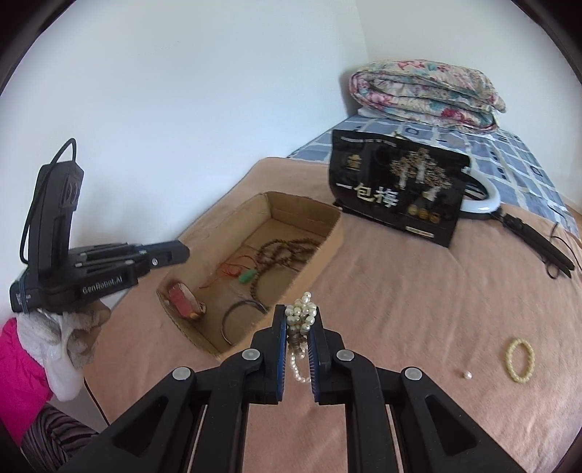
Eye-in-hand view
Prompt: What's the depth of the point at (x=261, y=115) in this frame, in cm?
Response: 56.5 cm

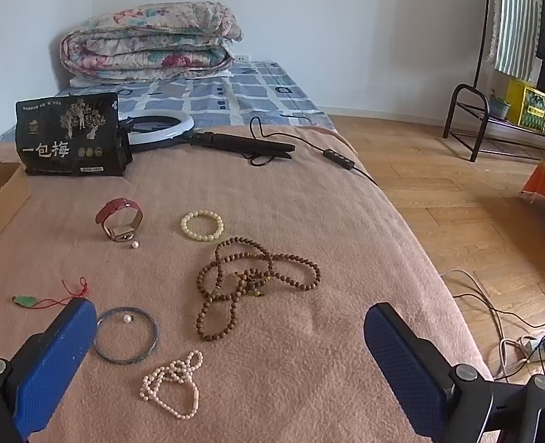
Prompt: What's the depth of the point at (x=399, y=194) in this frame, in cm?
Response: 123.0 cm

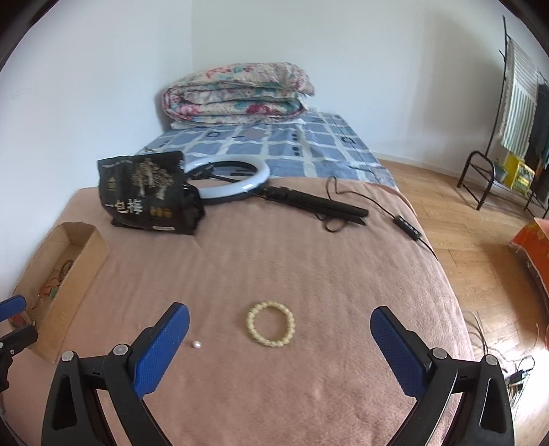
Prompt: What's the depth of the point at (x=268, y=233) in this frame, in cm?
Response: 38.2 cm

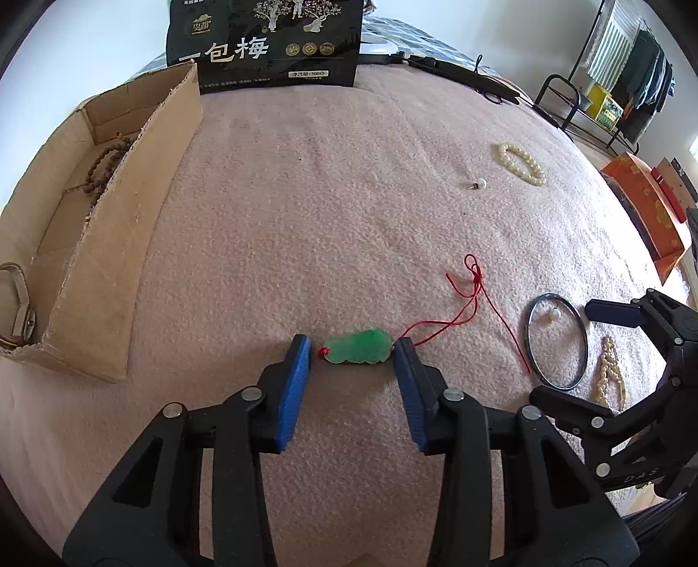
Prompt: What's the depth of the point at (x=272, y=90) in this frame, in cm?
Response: 24.8 cm

